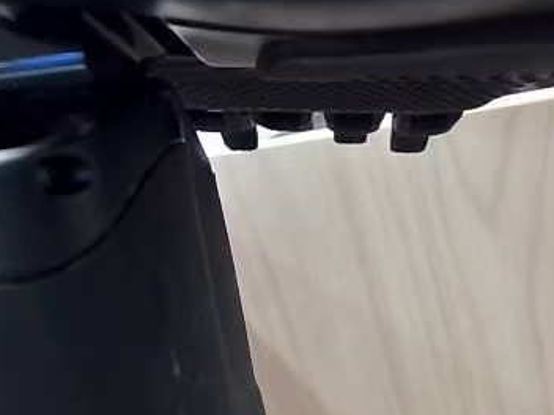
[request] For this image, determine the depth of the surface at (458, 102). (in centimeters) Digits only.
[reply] 7.7
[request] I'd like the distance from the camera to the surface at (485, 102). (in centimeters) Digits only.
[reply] 7.7
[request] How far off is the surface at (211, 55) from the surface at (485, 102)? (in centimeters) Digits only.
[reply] 4.5
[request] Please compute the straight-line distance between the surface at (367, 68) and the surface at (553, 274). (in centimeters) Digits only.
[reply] 24.8
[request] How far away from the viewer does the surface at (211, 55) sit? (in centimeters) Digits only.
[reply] 6.2
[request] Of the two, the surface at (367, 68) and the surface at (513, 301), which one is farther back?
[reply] surface at (513, 301)
